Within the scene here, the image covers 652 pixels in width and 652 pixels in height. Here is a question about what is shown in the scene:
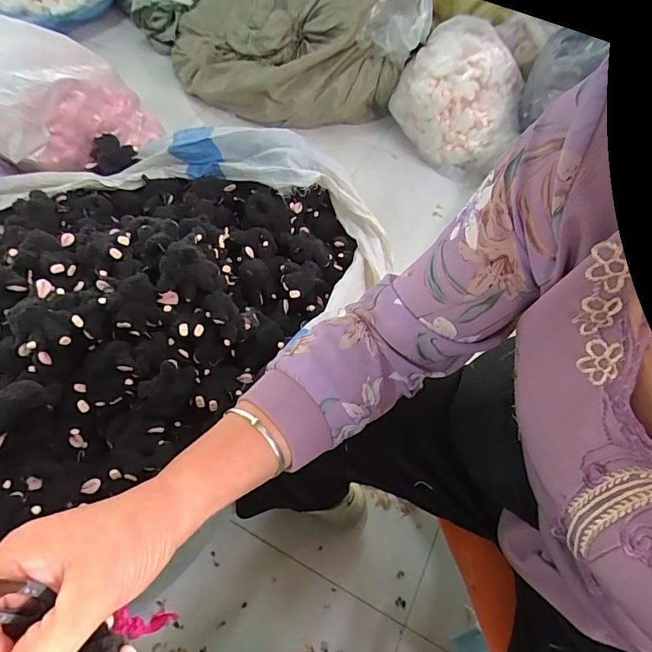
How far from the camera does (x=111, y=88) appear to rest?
1042 mm

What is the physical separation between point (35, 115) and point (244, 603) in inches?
41.26

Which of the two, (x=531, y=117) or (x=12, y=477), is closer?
(x=12, y=477)

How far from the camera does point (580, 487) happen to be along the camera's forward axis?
0.964 feet

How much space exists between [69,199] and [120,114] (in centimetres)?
27.3

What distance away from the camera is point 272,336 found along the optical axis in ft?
2.923

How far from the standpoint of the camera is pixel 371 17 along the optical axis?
128.4 cm

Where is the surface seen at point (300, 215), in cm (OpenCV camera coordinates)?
(-6.4, -27.3, 106.2)

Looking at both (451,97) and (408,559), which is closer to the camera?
(408,559)

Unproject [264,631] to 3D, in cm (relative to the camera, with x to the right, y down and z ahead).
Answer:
(-10.4, 51.4, 71.7)

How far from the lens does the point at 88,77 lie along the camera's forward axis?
974mm

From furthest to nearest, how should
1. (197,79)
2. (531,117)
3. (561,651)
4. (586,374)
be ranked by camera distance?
(197,79)
(531,117)
(561,651)
(586,374)

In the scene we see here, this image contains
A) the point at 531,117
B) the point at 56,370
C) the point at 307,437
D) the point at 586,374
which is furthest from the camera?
the point at 531,117

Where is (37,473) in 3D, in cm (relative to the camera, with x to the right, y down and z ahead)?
(-49.1, 25.1, 73.0)

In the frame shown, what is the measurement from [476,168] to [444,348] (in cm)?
113.4

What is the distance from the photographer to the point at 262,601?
0.740m

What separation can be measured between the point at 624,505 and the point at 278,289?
2.589ft

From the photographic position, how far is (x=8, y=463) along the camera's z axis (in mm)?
706

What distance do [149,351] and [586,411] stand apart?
709 mm

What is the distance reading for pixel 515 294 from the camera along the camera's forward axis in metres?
0.311

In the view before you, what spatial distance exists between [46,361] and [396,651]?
2.509 ft

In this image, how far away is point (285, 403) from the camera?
33.5 centimetres

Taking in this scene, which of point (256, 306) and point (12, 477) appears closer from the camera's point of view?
point (12, 477)
